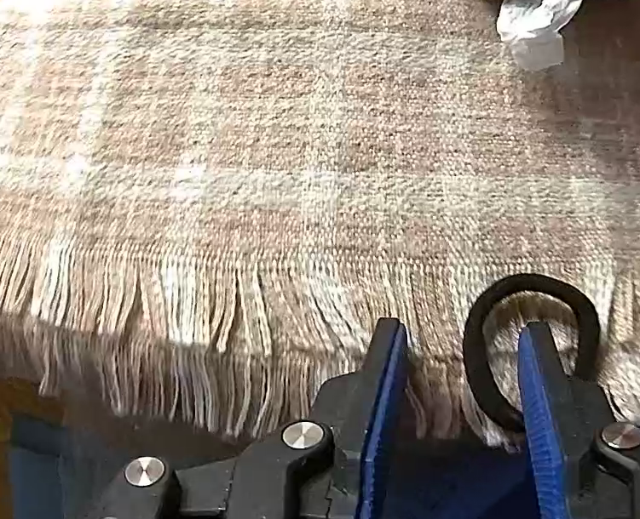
* **farther from lens, pixel (203, 507) or pixel (265, 130):** pixel (265, 130)
* **camera range to pixel (285, 267) (mm):** 138
* **est. distance pixel (203, 507) to pixel (285, 267) (mm):** 72
* **shallower of pixel (361, 372) and pixel (309, 457):** pixel (309, 457)
* **range to pixel (317, 419) (mm):** 94
